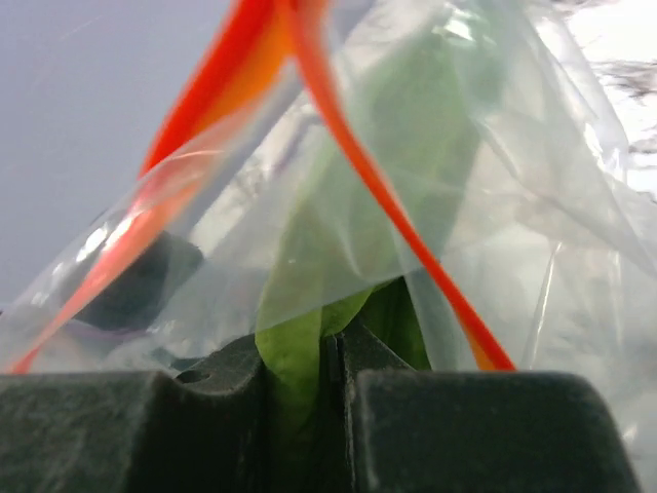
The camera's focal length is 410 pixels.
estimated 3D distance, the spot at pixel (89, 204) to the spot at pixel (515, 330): 533 millimeters
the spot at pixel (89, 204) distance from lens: 536 millimeters
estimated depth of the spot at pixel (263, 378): 72 millimeters
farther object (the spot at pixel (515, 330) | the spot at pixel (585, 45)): the spot at pixel (585, 45)
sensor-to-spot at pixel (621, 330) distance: 233 millimeters
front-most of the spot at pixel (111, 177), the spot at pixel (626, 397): the spot at pixel (626, 397)
